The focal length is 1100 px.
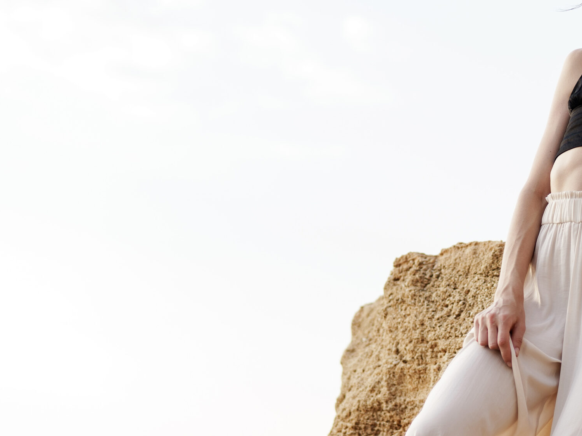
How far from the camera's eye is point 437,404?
3.44m

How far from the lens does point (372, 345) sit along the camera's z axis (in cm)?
477

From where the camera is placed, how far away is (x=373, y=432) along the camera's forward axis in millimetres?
4574

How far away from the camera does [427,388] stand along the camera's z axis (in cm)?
436

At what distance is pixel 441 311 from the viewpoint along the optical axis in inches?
175

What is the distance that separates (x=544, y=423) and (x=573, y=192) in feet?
2.69

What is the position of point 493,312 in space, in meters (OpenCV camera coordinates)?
(0.68, 0.32, 3.65)

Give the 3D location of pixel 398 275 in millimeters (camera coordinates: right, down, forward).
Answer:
(464, 248, 4721)

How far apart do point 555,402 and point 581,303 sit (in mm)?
349

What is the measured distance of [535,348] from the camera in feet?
11.8

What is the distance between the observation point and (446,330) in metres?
4.36

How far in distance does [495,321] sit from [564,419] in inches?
15.8

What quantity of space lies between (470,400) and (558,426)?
0.30 meters

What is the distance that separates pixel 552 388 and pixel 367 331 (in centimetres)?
144

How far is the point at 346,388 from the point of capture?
4810mm

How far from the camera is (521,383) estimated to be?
3535 millimetres

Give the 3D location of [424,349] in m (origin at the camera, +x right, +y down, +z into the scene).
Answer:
(0.54, 0.54, 4.42)

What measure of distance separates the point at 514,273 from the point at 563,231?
23cm
